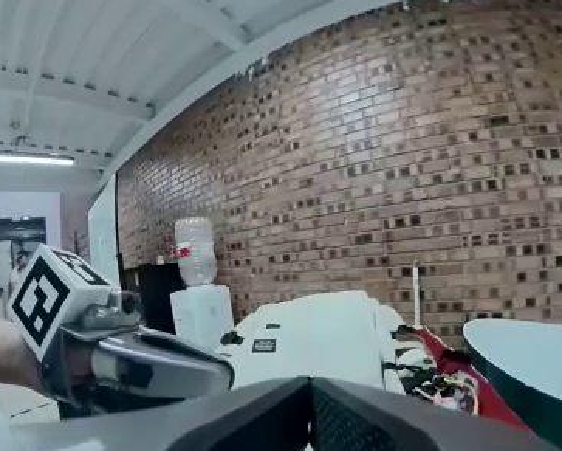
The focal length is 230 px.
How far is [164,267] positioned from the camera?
180.9cm

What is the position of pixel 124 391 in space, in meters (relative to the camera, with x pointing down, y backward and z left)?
(0.122, -0.140, 0.127)

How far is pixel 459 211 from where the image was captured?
86.9 centimetres

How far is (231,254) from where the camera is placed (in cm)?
165.7

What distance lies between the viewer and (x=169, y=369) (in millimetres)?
151

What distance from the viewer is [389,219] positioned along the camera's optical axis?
1052 millimetres

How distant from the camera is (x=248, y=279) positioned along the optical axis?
1558mm

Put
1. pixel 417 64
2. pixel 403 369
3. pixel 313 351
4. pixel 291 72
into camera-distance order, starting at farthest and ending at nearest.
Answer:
pixel 291 72, pixel 417 64, pixel 313 351, pixel 403 369

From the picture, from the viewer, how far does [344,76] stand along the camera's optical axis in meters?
1.221

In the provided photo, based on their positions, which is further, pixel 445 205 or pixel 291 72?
pixel 291 72

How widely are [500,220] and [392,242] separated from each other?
50.6cm

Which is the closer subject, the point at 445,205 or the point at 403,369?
the point at 403,369

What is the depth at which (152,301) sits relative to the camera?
1666mm

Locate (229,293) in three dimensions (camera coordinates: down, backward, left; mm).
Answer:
(445, -1513, 347)

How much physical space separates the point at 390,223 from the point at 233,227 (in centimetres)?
104.9

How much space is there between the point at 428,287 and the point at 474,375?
2.417 feet

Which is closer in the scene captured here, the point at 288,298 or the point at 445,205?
the point at 445,205

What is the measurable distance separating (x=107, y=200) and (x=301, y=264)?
1.561 meters

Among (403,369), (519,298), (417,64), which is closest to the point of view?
(403,369)

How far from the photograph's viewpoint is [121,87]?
2.161m

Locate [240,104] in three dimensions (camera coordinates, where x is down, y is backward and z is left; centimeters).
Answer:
(-88.8, -167.9, 30.5)

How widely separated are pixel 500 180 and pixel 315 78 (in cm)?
115.0

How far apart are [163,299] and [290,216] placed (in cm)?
121.4
